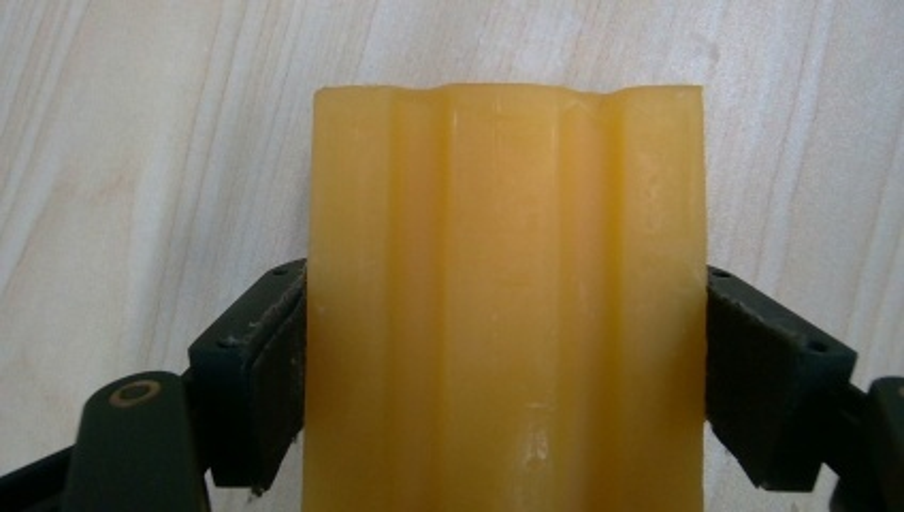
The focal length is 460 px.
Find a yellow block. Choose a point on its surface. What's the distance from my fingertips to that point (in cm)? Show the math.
Where the fingertips would meet: pixel (491, 287), depth: about 11.4 cm
Yellow block: pixel (506, 259), depth: about 7.0 cm
Forward = object depth - fingertip depth = 7.0 - 11.4 = -4.4 cm
Right of the fingertips: about -0.1 cm
Down from the fingertips: about -0.7 cm
Distance = sqrt(forward^2 + right^2 + down^2) = sqrt((-4.4)^2 + (-0.1)^2 + (-0.7)^2) = 4.5 cm
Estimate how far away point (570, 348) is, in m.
0.07
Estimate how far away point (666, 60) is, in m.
0.11
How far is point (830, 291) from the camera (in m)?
0.11
